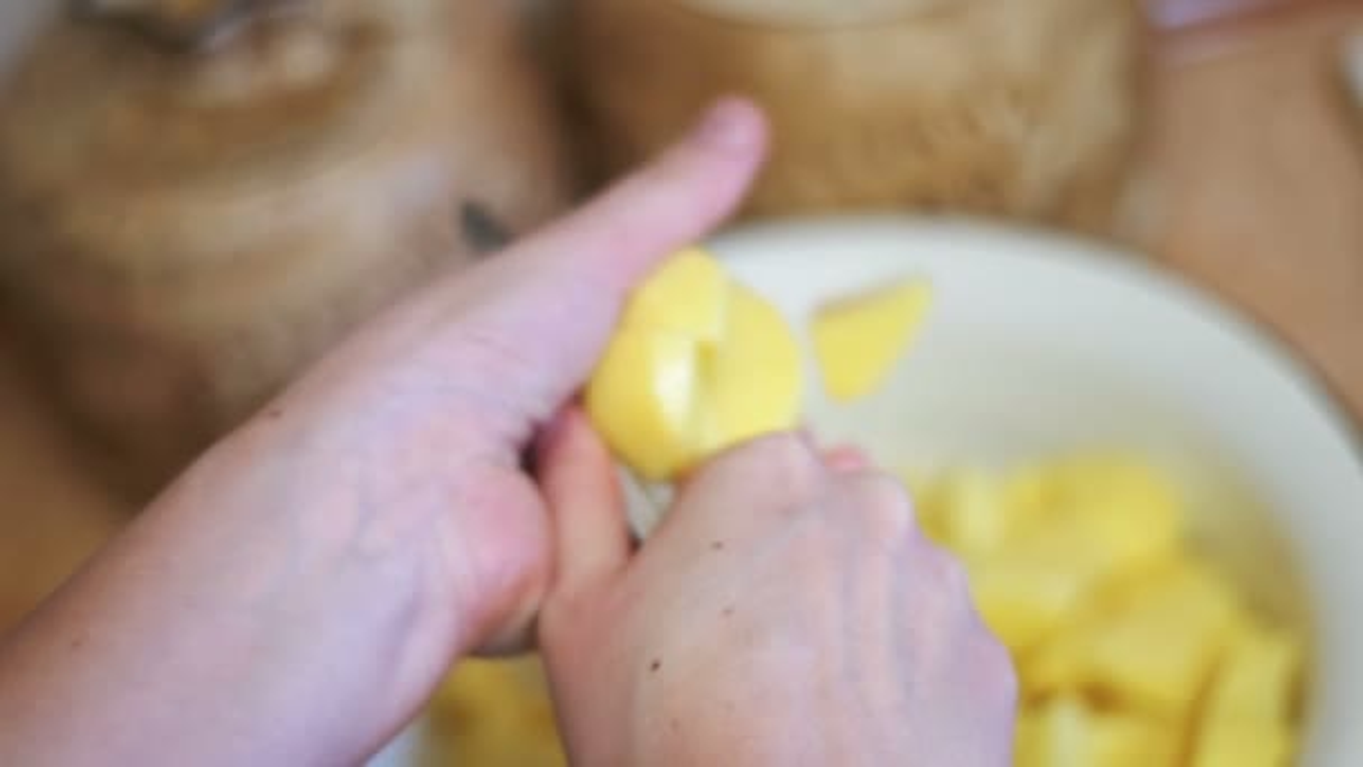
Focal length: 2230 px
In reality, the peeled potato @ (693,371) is 4.6 cm wide.
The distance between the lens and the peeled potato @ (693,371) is 48.6 cm.
